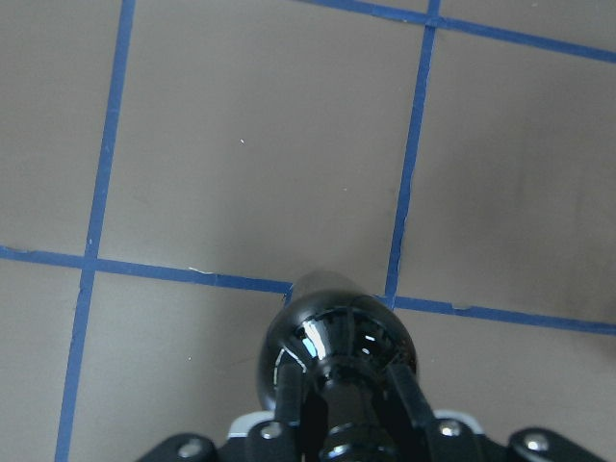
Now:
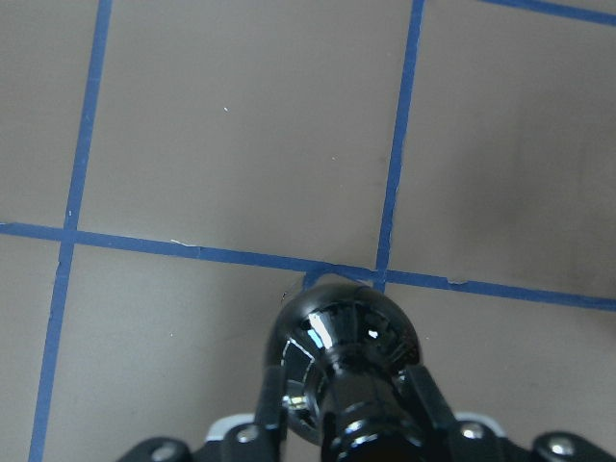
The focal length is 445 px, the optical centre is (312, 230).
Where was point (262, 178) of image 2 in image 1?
[276, 208]
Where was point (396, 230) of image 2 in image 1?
[403, 258]
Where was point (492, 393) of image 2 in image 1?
[491, 411]
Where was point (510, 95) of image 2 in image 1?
[514, 129]
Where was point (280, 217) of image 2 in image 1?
[294, 245]
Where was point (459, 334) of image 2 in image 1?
[462, 357]
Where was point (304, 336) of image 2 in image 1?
moved
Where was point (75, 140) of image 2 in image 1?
[95, 170]
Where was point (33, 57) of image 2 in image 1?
[53, 88]
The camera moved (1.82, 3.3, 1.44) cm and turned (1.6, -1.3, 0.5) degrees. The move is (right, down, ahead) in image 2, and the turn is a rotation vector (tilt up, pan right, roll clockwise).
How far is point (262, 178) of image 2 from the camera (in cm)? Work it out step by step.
Same point in image 1: (276, 208)
Lens distortion: small
Corrected for the turn = (276, 208) rotated by (-1.6, 1.3, -0.5) degrees = (286, 221)
Parallax in y = 221 − 178 = 43 px
Pixels from centre = 221 − 230 = -9 px
Depth = (focal length × move down − pixels from centre × move ahead) / parallax = (445 × 3.3 − (-9) × 1.44) / 43 = (1468.5 − (-12.96)) / 43 = 1481.46 / 43 = 34.5 cm
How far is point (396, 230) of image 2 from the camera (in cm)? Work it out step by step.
Same point in image 1: (403, 258)
Lens distortion: small
Corrected for the turn = (403, 258) rotated by (-1.6, 1.3, -0.5) degrees = (414, 270)
Parallax in y = 270 − 230 = 40 px
Pixels from centre = 270 − 230 = 40 px
Depth = (focal length × move down − pixels from centre × move ahead) / parallax = (445 × 3.3 − 40 × 1.44) / 40 = (1468.5 − 57.6) / 40 = 1410.9 / 40 = 35.3 cm
